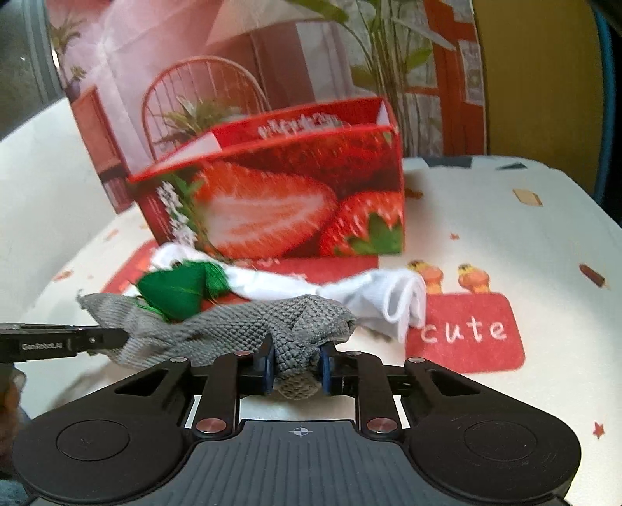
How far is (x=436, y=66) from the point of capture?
45.8cm

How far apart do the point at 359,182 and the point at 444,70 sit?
0.490 m

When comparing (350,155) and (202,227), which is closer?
(350,155)

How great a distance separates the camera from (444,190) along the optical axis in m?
0.368

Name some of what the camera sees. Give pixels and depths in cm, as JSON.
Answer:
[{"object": "white sock", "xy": [392, 299], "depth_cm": 18.5}, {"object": "open red strawberry-print box", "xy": [296, 194], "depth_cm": 26.7}, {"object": "tassel", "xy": [175, 289], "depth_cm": 25.7}]

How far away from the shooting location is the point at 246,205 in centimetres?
28.8

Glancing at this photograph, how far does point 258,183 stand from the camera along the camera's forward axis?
0.879 feet

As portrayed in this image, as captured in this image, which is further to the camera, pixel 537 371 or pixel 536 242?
pixel 536 242

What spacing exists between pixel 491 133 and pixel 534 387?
23.88 inches

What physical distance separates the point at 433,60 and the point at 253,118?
41.4 centimetres

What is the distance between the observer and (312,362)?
0.119 m

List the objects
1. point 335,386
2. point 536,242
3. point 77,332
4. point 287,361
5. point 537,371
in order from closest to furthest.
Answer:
1. point 335,386
2. point 287,361
3. point 537,371
4. point 77,332
5. point 536,242

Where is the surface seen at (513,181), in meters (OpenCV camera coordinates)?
(0.339, -0.144, 0.353)

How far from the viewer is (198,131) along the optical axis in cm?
70.6

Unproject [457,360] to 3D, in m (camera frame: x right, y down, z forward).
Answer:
(0.114, 0.064, 0.182)

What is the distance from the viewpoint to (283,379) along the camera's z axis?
12.3 cm

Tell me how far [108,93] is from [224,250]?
0.816m

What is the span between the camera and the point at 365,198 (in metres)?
0.253
